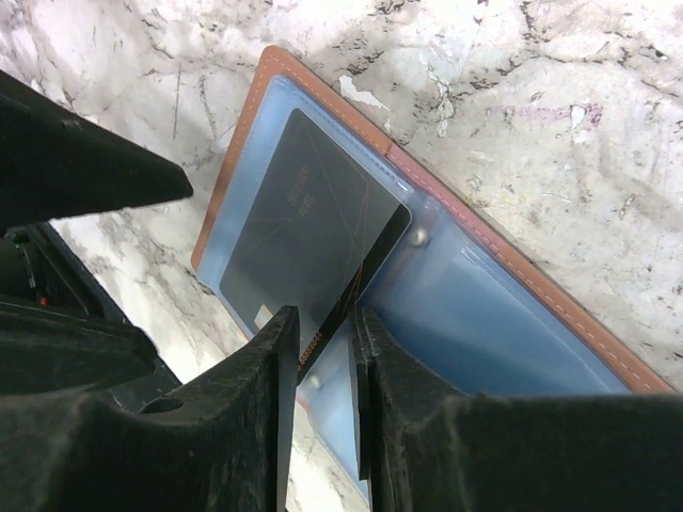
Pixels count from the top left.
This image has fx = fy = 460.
**Question:** Please report the distance between the lens and the spot at <531, 112>. Answer in millimeters.
**Answer:** Estimated at 109mm.

**Question:** Which sits closer to the camera, the spot at <128, 371> or the spot at <250, 178>, in this frame?
**Answer:** The spot at <128, 371> is closer.

**Question:** What is the distance between the camera and the spot at <407, 198>? Answer in millimeters.
**Answer:** Roughly 127mm.

